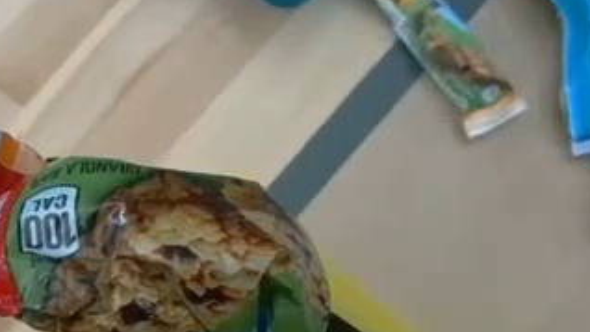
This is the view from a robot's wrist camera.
the granola bar located at (147, 249) depth = 8.0 centimeters
the spot at pixel (561, 286) depth from viewpoint = 37.7 centimeters
dist the spot at pixel (247, 319) to the granola bar located at (147, 249) = 1.7 centimeters
range to the spot at pixel (375, 225) = 37.7 centimeters
the spot at pixel (230, 234) observed depth = 8.3 centimeters
camera-to-spot at pixel (52, 178) distance = 9.0 centimeters
farther item, the spot at pixel (425, 112) vs the spot at pixel (247, 319) = the spot at pixel (425, 112)
